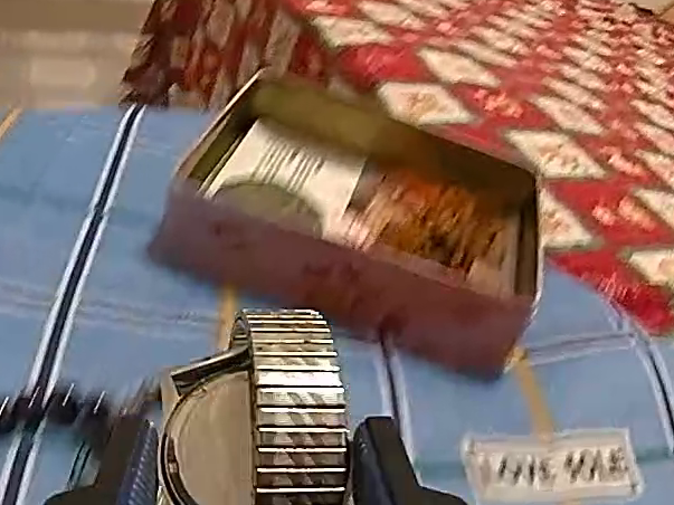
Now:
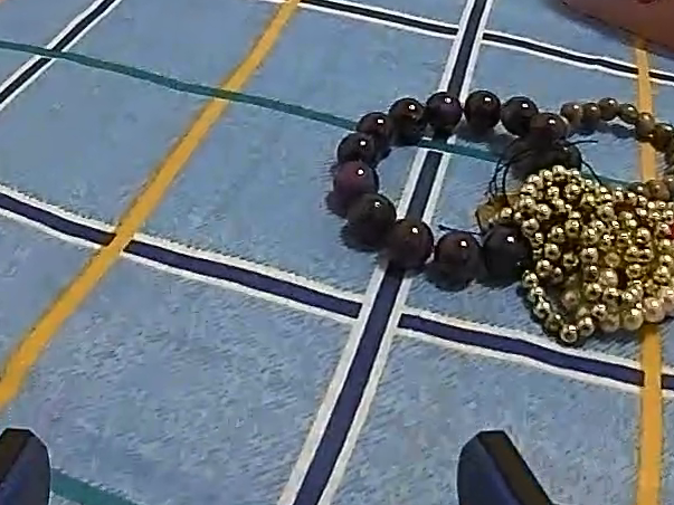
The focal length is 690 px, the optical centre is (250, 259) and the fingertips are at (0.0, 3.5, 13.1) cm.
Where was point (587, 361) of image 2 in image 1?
out of view
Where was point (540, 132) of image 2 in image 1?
[116, 418]
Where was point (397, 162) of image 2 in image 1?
out of view
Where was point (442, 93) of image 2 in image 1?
[31, 385]
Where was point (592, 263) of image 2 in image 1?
out of view
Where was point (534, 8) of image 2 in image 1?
[132, 263]
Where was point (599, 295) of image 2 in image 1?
out of view
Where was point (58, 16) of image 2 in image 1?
out of view
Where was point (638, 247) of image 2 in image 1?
out of view
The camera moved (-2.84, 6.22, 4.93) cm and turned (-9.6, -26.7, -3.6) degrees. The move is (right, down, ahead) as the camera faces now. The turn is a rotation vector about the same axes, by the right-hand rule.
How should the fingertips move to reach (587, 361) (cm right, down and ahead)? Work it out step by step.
Match in image 1: out of view, so can't triangulate
Depth ≈ 16.6 cm
Right of the camera ≈ 8.9 cm
Down from the camera ≈ 2.7 cm
Offset = (right, down, depth) − fingertips = (8.9, 2.7, 16.6) − (0.0, 3.5, 13.1) = (8.9, -0.8, 3.5) cm
Between the fingers? no
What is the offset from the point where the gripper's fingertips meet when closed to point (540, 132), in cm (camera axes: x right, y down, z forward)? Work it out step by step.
Match in image 1: (116, 418)
Lens distortion: too large to triangulate
Depth ≈ 20.7 cm
Right of the camera ≈ 9.4 cm
Down from the camera ≈ -4.1 cm
Offset = (right, down, depth) − fingertips = (9.4, -4.1, 20.7) − (0.0, 3.5, 13.1) = (9.4, -7.6, 7.6) cm
Between the fingers? no
